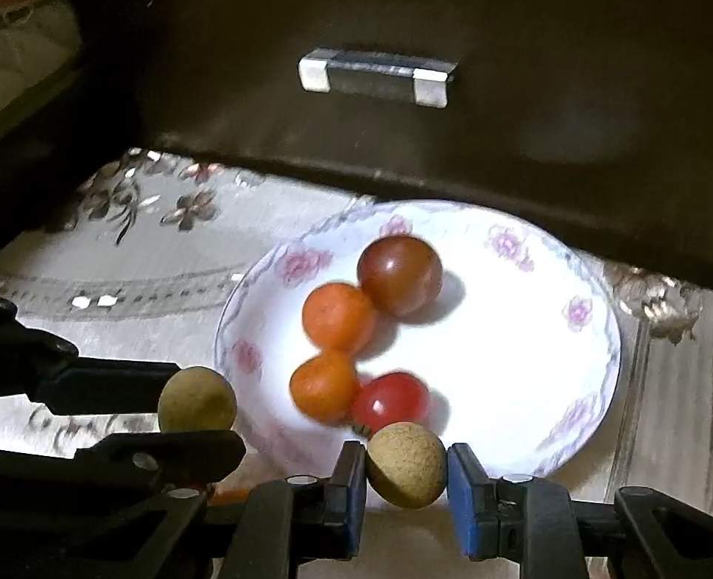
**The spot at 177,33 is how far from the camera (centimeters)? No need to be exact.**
34 centimetres

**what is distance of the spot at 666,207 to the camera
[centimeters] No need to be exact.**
27 centimetres

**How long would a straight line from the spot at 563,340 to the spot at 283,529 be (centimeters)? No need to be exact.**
20 centimetres

